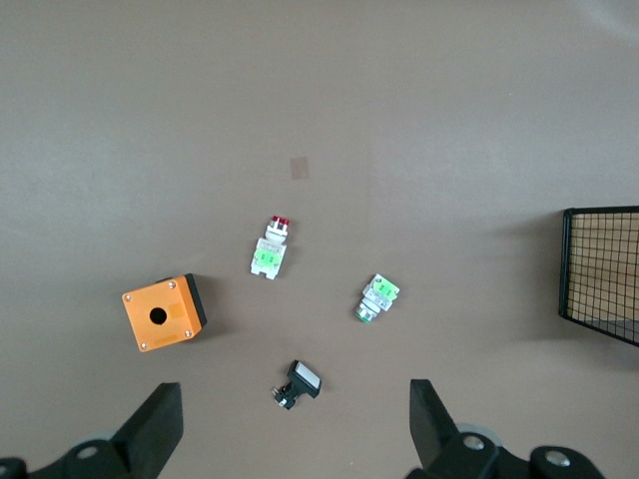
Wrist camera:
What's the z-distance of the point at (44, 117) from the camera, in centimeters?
Maybe 51.6 cm.
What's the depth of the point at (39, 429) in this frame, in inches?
21.4 in or so.
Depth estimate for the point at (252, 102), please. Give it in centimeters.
Around 52.3 cm.
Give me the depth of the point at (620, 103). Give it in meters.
0.539 m.
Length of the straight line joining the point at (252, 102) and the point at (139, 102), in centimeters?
approx 15.2 cm
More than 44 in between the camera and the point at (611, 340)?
no
